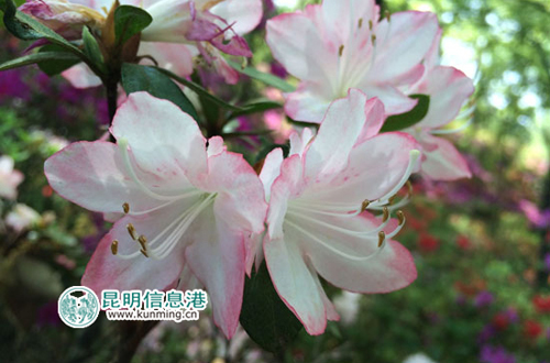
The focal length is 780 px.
The segment joining the stamen at (332, 248) and the pink-edged petal at (218, 266) has a length of 0.037 meters.
The distance from the camera to the pink-edged petal at (218, 266) is 0.210 meters.
The green leaf at (267, 314) appears at a camera distance of 0.219 meters.
The distance from the camera to the stamen at (332, 248) is 0.228 meters.
The Euclidean distance from the green leaf at (267, 314) to the azalea flower at (336, 210) measures 0.036 meters.
Given pixel (399, 41) and pixel (287, 270), the farther one from the lens is pixel (399, 41).
The straight-line distance between pixel (86, 172) and pixel (95, 23) is 0.051 meters.
From where the picture was taken, pixel (86, 172) is about 0.209 meters away.
